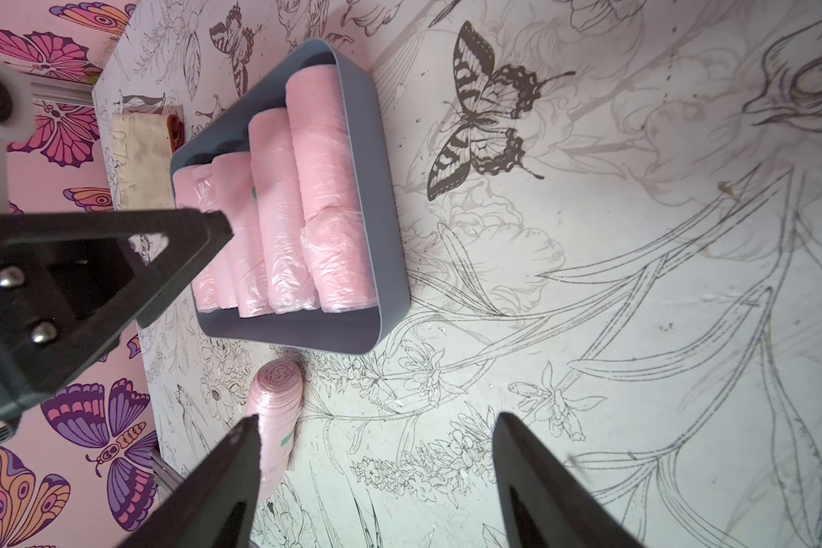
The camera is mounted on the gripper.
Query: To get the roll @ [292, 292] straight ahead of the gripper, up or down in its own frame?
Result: down
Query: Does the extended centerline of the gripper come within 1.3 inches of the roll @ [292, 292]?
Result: no
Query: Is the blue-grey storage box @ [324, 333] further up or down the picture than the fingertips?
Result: up
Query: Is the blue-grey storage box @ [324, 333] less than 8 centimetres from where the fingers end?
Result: no
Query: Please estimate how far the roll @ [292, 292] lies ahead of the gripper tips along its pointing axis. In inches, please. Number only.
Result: 5
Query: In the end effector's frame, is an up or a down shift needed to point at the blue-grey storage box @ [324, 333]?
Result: down
